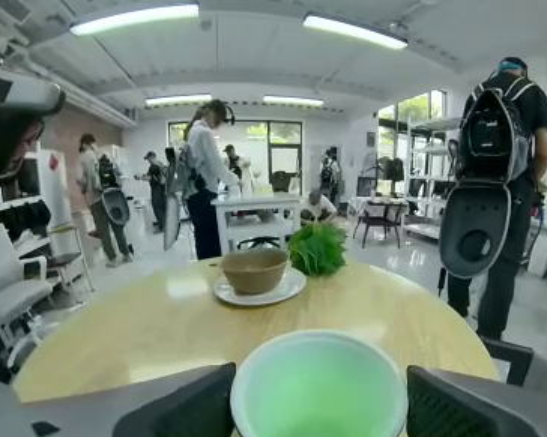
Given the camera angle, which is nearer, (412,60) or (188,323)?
(188,323)

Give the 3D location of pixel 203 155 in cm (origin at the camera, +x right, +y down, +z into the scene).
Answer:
(-49.2, -44.4, 161.6)

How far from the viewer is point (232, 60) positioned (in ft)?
11.20

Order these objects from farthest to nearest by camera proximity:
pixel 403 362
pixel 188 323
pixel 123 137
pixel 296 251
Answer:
pixel 123 137, pixel 296 251, pixel 188 323, pixel 403 362

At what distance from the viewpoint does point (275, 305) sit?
31.2cm

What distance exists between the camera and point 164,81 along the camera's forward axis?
11.958 feet

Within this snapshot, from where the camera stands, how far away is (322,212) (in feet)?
11.31

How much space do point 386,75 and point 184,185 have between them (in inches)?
154.59

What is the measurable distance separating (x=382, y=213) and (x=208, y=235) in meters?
2.47

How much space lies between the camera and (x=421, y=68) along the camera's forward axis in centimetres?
294.4

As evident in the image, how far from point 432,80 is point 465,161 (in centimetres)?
357.7

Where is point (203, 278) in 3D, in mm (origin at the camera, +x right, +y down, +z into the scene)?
(-137, 112, 428)

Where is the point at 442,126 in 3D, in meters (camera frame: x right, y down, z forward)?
(2.482, -1.526, 2.832)

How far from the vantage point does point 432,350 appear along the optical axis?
0.592 ft

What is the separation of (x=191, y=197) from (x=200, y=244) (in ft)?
1.21

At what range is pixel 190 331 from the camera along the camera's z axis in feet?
0.88

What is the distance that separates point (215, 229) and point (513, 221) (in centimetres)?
185.2

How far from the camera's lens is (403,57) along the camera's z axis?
109.96 inches

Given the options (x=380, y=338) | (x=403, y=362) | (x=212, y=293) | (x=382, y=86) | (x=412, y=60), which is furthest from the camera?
(x=382, y=86)

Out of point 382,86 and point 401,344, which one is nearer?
point 401,344

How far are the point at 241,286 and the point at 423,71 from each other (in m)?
4.46

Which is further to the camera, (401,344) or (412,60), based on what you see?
(412,60)

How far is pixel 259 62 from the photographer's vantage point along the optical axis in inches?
137.18
